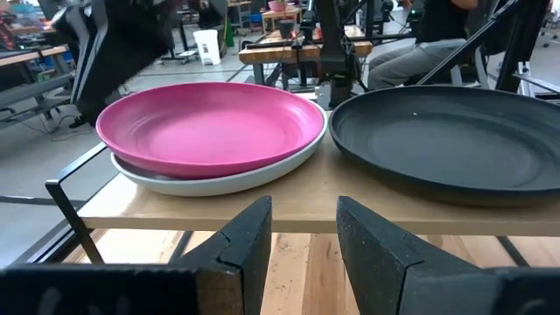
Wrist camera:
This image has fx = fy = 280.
Q1. Tapping the dark plate at (458, 144) on its right edge sends it which way, away from the centre or toward the centre of the image?
A1. Toward the centre.

Q2. Nudging the dark plate at (458, 144) so it sits further from the image's vertical centre line means moving it which way, left or right?
A2. Right.

